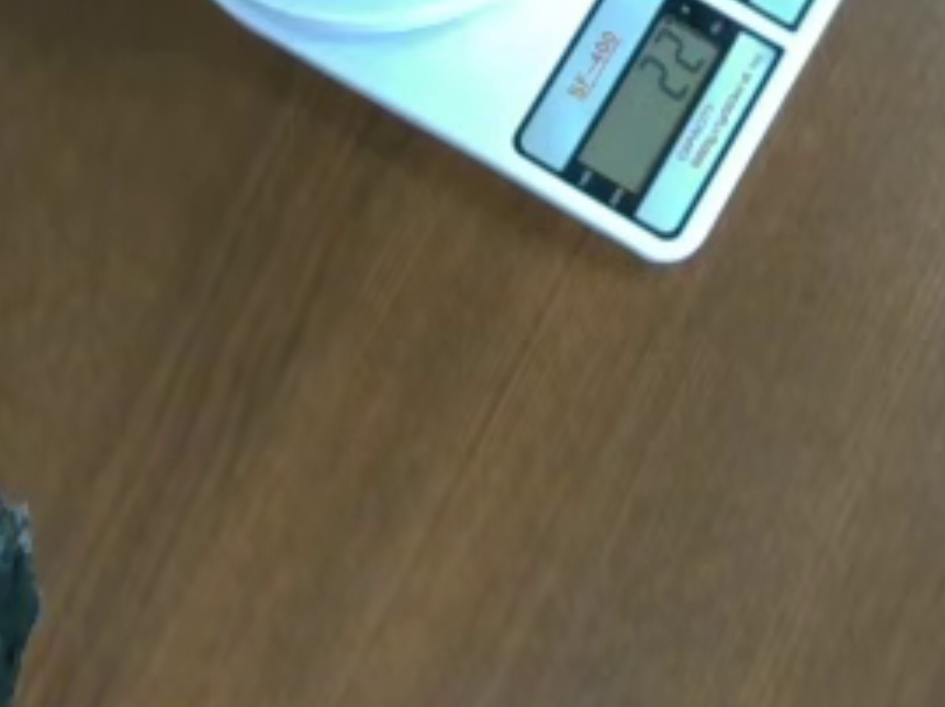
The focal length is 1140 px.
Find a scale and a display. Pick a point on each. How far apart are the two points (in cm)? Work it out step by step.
Scale: pixel (586, 33), depth ≈ 33.7 cm
Display: pixel (638, 120), depth ≈ 33.5 cm
Gap in the image plane ≈ 3.0 cm
Depth gap = 33.7 − 33.5 = 0.2 cm
Straight-line distance = √(gap in the image plane² + depth gap²) = √(3.0² + 0.2²) = 3.0 cm
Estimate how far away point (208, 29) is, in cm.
36.7
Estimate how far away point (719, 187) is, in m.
0.333
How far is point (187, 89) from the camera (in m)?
0.363
